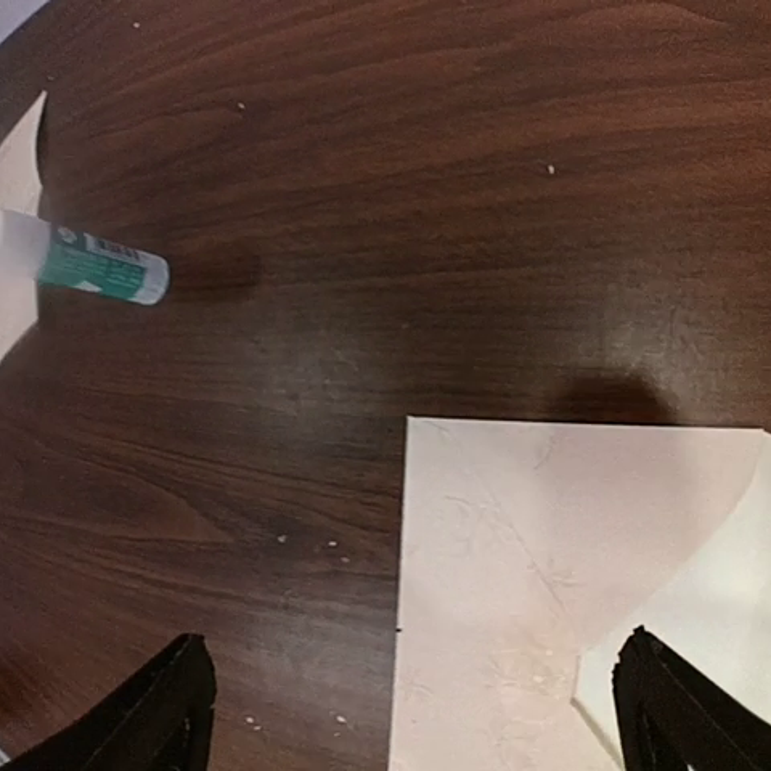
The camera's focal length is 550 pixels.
Which half of the picture (right or left) would you mask so that the envelope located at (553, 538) stays visible?

left

If you had to nudge the envelope into the gripper's reach, which direction, left or right, in the camera frame would you nudge it?

left

